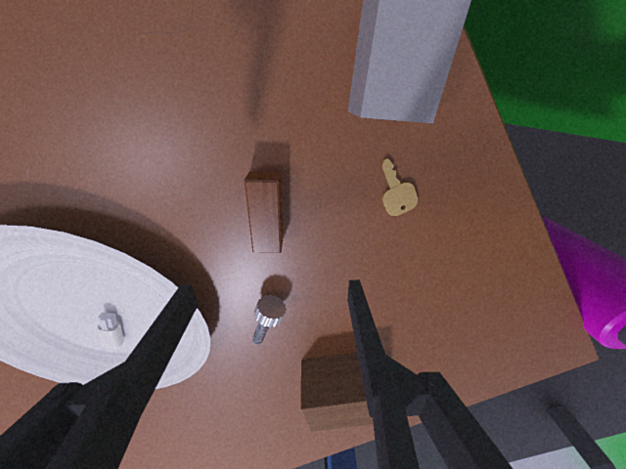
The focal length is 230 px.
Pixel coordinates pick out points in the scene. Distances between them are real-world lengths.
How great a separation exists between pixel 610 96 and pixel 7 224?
895mm

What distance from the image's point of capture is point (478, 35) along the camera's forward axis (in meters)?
0.63

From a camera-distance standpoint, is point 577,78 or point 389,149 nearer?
point 389,149

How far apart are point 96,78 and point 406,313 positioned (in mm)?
314

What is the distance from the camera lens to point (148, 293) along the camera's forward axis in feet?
0.73

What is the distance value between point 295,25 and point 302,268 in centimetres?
17.1

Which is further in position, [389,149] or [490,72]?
[490,72]

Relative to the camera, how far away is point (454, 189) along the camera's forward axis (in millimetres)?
182

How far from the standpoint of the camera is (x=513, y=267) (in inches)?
8.94

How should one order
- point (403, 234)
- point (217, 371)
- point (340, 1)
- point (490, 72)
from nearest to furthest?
point (340, 1) → point (403, 234) → point (217, 371) → point (490, 72)

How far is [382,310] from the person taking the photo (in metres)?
0.25

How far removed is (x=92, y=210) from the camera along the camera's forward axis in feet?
0.59

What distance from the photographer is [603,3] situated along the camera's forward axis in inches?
14.65

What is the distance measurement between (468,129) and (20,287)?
1.294 feet

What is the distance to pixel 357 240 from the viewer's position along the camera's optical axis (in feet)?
0.67

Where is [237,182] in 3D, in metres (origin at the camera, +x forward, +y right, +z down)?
(0.173, -0.056, -0.039)

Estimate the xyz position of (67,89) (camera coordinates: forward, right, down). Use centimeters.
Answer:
(14.0, -14.7, -8.7)
